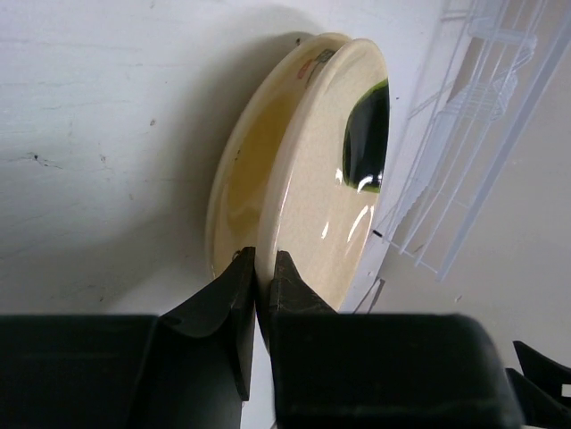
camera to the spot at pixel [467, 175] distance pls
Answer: 736 mm
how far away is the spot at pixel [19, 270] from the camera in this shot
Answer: 96 mm
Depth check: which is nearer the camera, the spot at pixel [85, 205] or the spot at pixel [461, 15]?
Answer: the spot at pixel [85, 205]
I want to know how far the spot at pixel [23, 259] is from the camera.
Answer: 96 mm
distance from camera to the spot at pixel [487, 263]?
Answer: 773 mm
